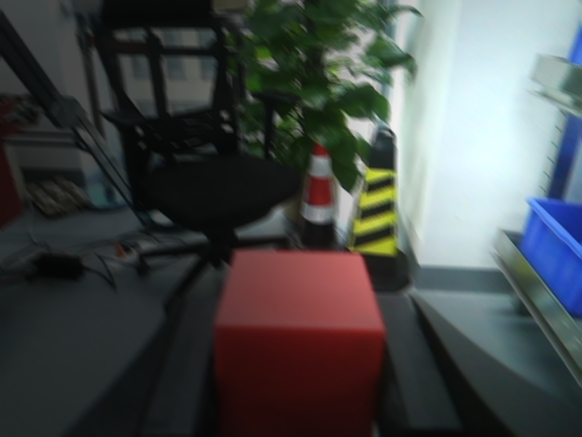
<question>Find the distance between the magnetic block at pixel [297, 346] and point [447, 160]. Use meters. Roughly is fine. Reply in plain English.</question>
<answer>Just about 1.6 meters.</answer>
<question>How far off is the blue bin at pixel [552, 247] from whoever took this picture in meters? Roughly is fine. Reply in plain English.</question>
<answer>That's 1.2 meters.</answer>
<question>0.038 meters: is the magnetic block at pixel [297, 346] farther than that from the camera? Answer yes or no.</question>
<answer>Yes</answer>
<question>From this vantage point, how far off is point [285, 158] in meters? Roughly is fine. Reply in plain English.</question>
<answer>Looks like 1.9 meters.</answer>
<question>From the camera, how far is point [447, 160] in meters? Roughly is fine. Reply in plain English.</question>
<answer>Somewhere near 1.5 meters.</answer>
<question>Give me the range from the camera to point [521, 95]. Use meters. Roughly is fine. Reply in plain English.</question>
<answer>Roughly 1.4 meters from the viewpoint.</answer>
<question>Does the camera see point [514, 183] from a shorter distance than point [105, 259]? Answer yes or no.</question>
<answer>Yes</answer>
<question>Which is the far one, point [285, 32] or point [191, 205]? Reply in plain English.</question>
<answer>I think point [285, 32].</answer>
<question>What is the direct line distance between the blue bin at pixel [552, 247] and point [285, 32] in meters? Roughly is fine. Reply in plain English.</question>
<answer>The distance is about 1.2 meters.</answer>
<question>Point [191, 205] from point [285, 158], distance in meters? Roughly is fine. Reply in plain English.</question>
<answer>roughly 0.6 meters</answer>
